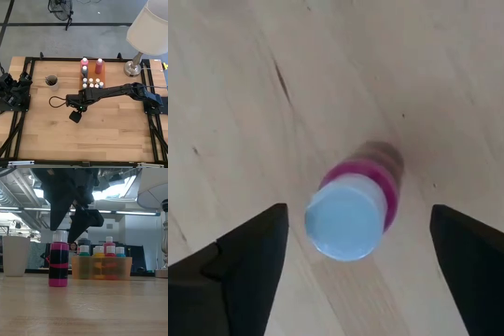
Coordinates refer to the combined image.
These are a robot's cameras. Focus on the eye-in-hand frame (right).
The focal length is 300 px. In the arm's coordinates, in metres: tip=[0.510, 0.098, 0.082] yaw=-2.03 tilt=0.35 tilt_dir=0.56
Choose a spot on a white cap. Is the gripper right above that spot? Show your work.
White cap: pixel (343, 219)
Where the gripper would land: (364, 217)
Offset right in the picture: about -0.004 m
Offset up in the picture: about 0.002 m
Picture right, in the arm's axes = (cos(yaw), sin(yaw)) = (cos(-2.03), sin(-2.03)) = (-0.443, -0.896)
Picture up, in the arm's axes = (-sin(yaw), cos(yaw)) = (0.896, -0.443)
Move = offset right * picture right + offset up * picture up = -0.004 * (-0.443, -0.896) + 0.002 * (0.896, -0.443) = (0.004, 0.003) m
New position = tip + move = (0.510, 0.098) + (0.004, 0.003) = (0.514, 0.101) m
Distance to move = sqrt(0.004^2 + 0.003^2) = 0.005 m
Lined up (within 0.02 m)? 0.005 < 0.02, so yes
